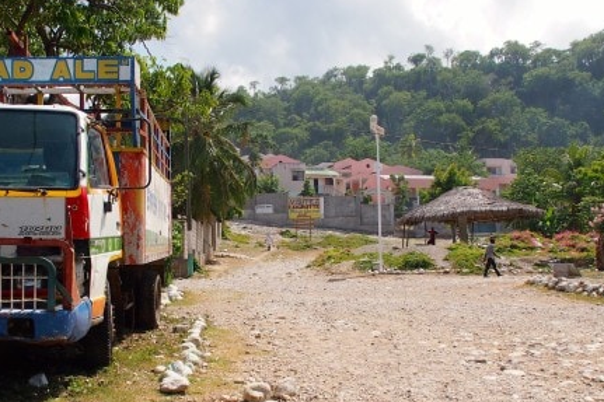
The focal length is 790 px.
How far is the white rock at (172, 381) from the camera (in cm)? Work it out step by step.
Edges: (159, 383), (189, 383)
True size ~ 25.9 cm
Size in the image = 189 - 159 = 30 px
Distance from the camera = focal length * true size / size in the image = 790 * 25.9 / 30 = 682.0 cm
